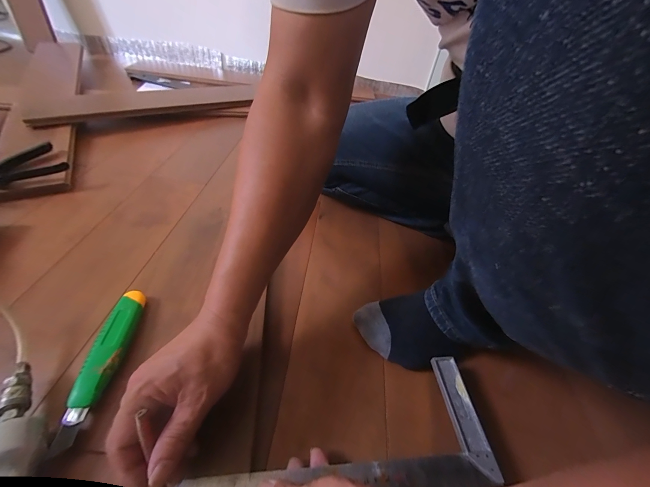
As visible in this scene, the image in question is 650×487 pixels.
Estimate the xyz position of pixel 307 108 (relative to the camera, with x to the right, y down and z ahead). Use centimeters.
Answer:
(-1.8, -13.8, 28.5)

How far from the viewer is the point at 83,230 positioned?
0.472 metres

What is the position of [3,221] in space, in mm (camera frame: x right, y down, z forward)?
(-522, -37, 453)

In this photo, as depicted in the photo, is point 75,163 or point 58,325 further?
point 75,163

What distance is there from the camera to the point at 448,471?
26.7 centimetres

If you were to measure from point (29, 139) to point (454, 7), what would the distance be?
0.907 m

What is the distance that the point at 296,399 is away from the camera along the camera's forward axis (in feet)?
1.046

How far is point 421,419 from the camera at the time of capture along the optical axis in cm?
32.2

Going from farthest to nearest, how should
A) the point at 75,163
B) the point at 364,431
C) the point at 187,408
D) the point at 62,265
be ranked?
the point at 75,163 → the point at 62,265 → the point at 364,431 → the point at 187,408

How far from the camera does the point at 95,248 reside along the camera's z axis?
17.69 inches

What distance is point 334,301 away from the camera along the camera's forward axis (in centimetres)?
42.2

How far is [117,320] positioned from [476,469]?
42.8 cm

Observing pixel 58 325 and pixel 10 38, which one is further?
pixel 10 38

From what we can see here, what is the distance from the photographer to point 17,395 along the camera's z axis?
0.267m

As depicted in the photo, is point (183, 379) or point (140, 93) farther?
point (140, 93)

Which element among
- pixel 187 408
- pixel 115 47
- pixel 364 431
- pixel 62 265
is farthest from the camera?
pixel 115 47

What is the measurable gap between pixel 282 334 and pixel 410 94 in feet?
3.830

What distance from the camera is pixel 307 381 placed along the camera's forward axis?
330mm

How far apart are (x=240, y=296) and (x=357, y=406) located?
0.615 ft

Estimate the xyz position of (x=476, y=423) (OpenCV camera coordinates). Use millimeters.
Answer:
(160, 191, 295)

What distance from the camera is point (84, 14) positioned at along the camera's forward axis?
115.4cm

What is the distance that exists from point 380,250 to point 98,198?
552 millimetres

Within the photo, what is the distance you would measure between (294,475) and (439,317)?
231 millimetres
